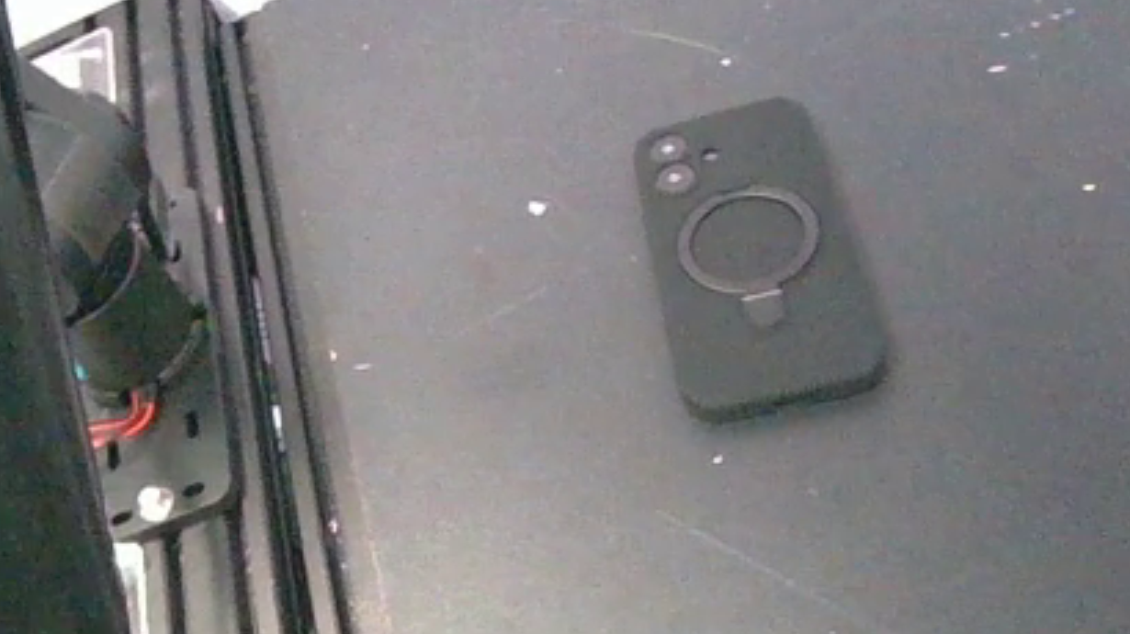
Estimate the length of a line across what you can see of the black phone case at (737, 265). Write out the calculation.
True size ≈ 7.6 cm
Opposite edges: (659, 285), (852, 236)
Apparent size = √((852 - 659)² + (285 - 236)²) = 199 px
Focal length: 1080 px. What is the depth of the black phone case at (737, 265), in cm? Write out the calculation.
Depth = focal length × true size / apparent size = 1080 × 7.6 / 199 = 41.2 cm
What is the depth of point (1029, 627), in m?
0.335
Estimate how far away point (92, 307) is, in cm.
43.7
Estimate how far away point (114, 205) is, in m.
0.412
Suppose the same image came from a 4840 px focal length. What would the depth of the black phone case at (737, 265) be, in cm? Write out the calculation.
Depth = focal length × true size / apparent size = 4840 × 7.6 / 199 = 184.8 cm
